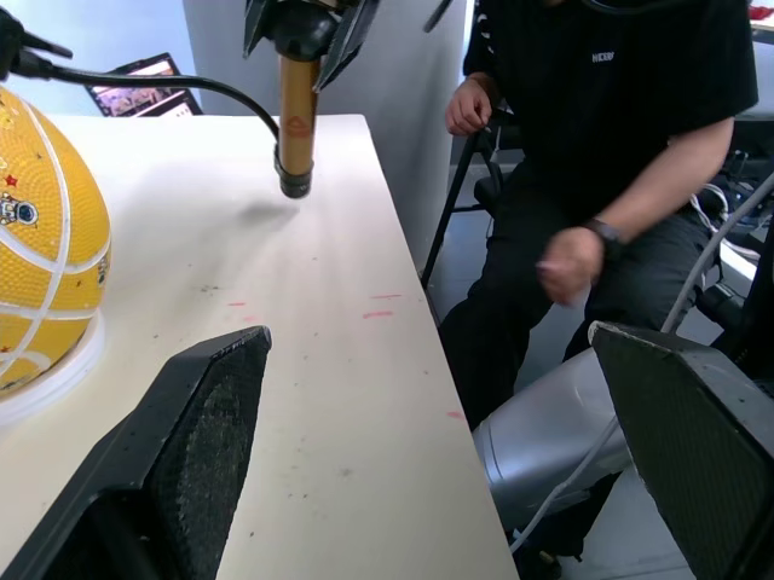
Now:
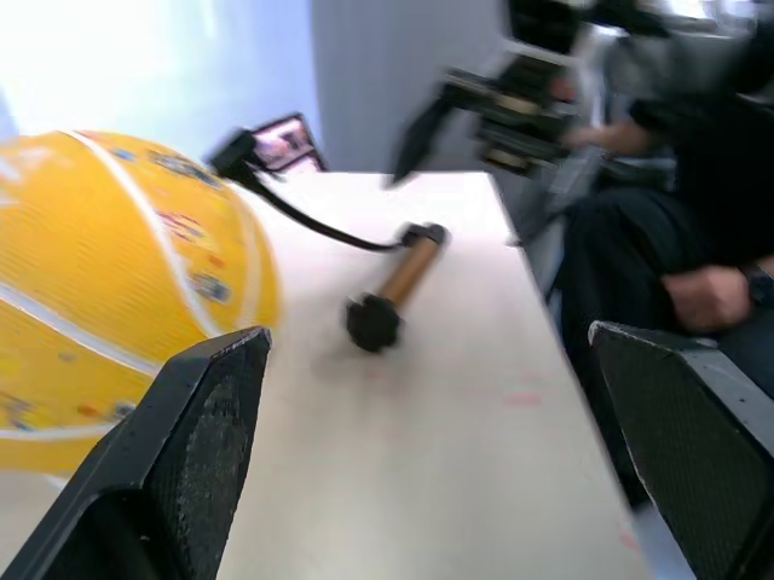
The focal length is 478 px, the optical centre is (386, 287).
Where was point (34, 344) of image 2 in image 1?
out of view
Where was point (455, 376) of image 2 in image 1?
[314, 301]
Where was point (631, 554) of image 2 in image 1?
[457, 430]
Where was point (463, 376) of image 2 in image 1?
[322, 300]
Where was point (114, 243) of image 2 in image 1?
out of view
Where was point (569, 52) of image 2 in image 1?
out of view
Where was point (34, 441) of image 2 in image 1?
out of view
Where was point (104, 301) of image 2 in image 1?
out of view
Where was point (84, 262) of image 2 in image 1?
out of view
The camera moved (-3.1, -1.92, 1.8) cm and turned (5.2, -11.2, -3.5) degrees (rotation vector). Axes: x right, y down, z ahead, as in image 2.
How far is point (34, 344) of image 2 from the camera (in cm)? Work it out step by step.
Match in image 1: out of view, so can't triangulate
Estimated depth ≈ 16.5 cm
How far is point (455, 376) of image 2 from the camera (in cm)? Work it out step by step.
Match in image 1: (314, 301)
Lens distortion: small
Corrected for the turn = (314, 301) rotated by (-5.2, 11.2, 3.5) degrees = (406, 343)
Shift in x = 406 − 455 = -49 px
Pixels from centre = 406 − 386 = 20 px
Depth = (focal length × move right − pixels from centre × move ahead) / shift = (478 × (-3.1) − 20 × 1.8) / (-49) = (-1481.8 − 36) / (-49) = -1517.8 / (-49) = 31.0 cm
